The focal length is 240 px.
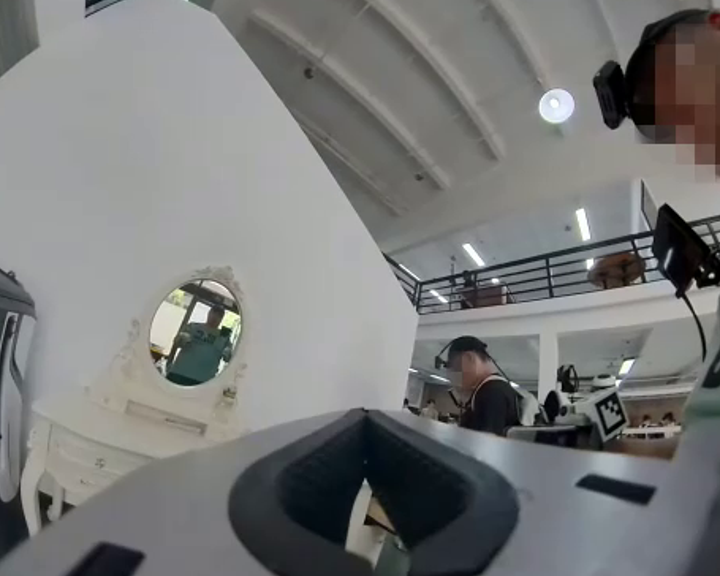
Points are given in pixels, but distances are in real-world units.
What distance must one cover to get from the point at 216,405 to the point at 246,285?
672 mm

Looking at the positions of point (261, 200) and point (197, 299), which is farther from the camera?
point (261, 200)

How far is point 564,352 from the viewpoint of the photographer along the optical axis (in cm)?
292.6

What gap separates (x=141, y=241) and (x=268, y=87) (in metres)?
1.61

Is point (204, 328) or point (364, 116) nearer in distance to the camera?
point (204, 328)

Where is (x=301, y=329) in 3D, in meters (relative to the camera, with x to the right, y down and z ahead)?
(-0.367, 0.263, 1.460)

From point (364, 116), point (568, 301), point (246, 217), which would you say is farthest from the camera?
point (364, 116)

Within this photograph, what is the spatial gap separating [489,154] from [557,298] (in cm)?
348.3

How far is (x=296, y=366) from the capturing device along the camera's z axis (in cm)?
139.5

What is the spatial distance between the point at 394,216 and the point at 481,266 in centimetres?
277.0

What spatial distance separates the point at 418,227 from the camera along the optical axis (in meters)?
5.80

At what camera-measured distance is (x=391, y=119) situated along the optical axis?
4313mm

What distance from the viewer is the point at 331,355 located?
157.3cm

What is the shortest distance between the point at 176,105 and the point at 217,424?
194.7 cm

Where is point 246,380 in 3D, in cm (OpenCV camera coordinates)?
(-62.6, 50.6, 118.8)

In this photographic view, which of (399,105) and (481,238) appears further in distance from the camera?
(481,238)

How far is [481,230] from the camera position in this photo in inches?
205.43

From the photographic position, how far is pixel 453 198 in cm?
526.4

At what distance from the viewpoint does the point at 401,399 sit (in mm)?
1947

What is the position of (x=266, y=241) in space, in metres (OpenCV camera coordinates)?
(-0.574, -0.290, 1.408)

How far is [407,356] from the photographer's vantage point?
208.3 centimetres

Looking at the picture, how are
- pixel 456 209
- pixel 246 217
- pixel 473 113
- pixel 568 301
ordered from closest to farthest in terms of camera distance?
1. pixel 246 217
2. pixel 568 301
3. pixel 473 113
4. pixel 456 209

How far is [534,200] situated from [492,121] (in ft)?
5.80
